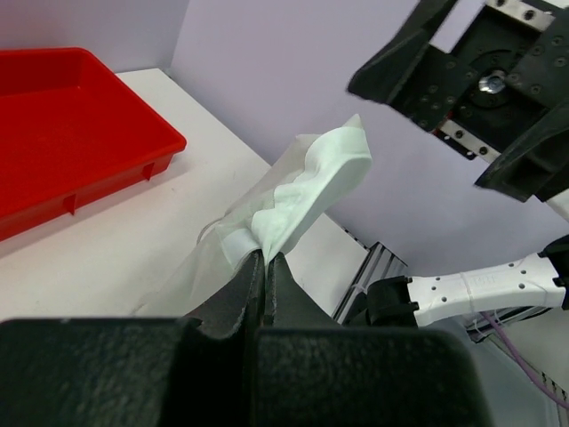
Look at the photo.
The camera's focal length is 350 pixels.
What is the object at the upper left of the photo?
It is a red plastic tray or bin.
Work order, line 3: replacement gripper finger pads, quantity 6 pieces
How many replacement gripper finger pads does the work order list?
6 pieces
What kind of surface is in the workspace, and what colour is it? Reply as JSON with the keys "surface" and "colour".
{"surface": "table", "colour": "white"}
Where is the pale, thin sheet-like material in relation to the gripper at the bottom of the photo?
It is held between the tips of the gripper's fingers.
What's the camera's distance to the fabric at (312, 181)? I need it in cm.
15.1 cm
